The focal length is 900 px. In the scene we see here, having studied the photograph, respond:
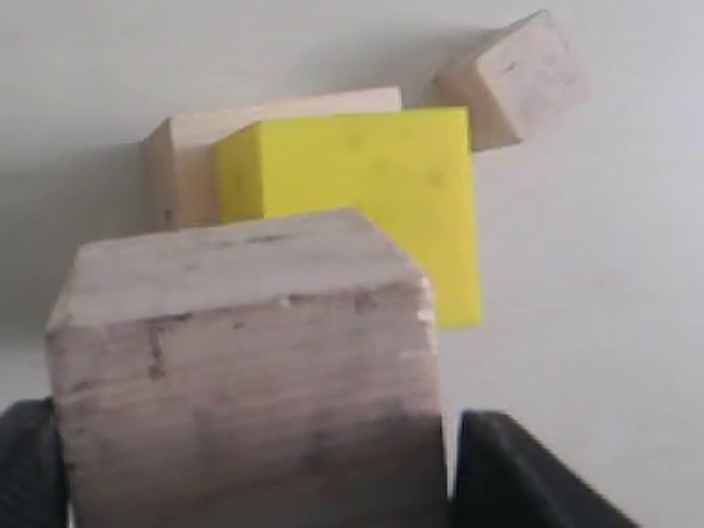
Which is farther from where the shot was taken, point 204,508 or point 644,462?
point 644,462

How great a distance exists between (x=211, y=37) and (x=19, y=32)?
0.076m

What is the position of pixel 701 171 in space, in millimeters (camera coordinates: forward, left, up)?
(441, -161, 44)

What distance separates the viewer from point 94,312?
4.19 inches

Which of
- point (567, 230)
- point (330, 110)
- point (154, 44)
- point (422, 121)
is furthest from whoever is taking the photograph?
point (567, 230)

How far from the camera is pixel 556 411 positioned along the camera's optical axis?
0.421 m

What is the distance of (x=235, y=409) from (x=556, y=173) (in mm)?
332

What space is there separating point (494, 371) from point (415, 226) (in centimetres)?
17.9

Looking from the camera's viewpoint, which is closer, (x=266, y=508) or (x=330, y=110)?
(x=266, y=508)

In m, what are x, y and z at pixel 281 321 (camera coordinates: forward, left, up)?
(0.106, 0.008, -0.007)

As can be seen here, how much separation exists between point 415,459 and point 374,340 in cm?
1.6

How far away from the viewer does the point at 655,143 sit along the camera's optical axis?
0.432 metres

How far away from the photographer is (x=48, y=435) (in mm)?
104

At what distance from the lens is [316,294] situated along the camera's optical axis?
0.107 m

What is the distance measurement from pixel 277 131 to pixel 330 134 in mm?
15

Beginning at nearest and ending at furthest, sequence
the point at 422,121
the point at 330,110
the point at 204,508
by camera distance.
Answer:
the point at 204,508, the point at 422,121, the point at 330,110

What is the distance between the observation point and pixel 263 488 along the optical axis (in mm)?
99

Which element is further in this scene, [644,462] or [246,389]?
[644,462]

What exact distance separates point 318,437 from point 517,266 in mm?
312

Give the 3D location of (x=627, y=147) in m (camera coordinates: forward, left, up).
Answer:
(0.428, -0.125, 0.053)

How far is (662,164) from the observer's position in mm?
434

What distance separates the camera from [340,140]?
238 mm

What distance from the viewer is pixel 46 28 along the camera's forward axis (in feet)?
1.121
